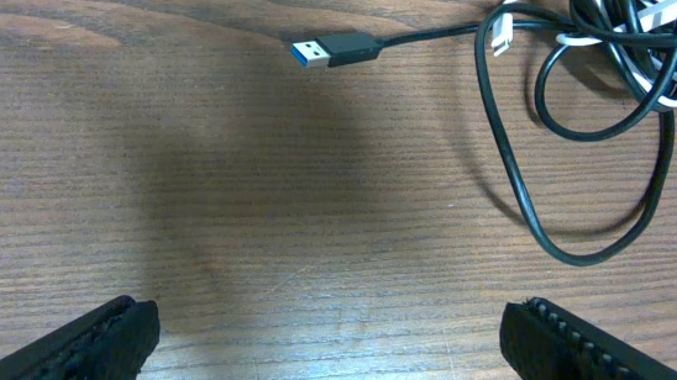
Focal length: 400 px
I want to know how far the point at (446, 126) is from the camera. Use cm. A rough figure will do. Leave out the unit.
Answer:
20
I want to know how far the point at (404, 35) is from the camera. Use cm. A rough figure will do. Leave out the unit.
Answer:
20
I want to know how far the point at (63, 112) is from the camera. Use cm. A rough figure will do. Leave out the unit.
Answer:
17
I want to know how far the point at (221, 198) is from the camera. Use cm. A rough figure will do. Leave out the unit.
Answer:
17
